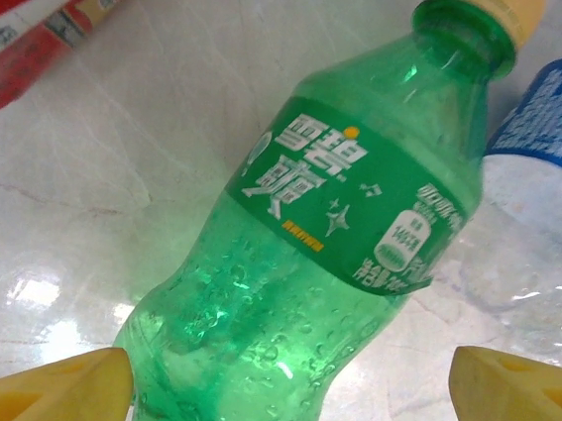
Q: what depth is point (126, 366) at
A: 9.0 cm.
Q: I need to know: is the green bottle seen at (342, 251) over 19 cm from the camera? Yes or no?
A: No.
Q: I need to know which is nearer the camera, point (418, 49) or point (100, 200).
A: Point (418, 49).
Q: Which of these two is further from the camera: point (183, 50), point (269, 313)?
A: Point (183, 50).
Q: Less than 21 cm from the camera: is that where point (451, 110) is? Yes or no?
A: Yes.
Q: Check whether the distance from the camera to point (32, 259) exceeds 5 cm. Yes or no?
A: Yes.
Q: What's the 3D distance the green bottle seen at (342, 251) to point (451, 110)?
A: 4.5 cm.
